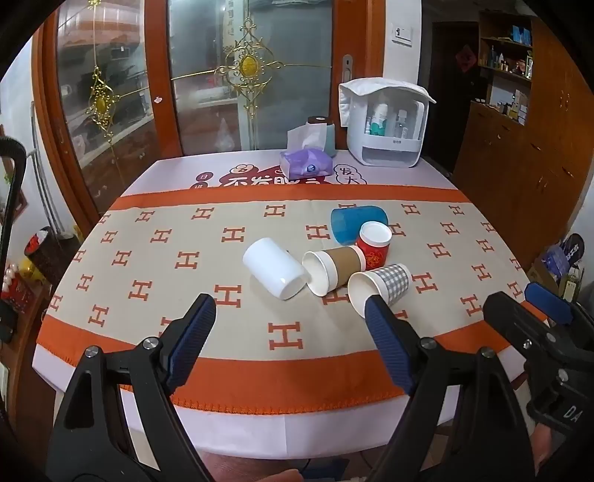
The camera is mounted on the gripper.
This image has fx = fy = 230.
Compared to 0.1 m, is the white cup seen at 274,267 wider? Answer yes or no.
No.
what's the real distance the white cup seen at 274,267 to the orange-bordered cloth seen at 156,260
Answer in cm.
26 cm.
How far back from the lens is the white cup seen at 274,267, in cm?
33 cm.
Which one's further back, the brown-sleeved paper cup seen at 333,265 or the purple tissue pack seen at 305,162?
The purple tissue pack.
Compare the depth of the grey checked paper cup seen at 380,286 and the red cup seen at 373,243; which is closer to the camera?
The grey checked paper cup.
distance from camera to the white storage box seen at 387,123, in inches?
26 in.
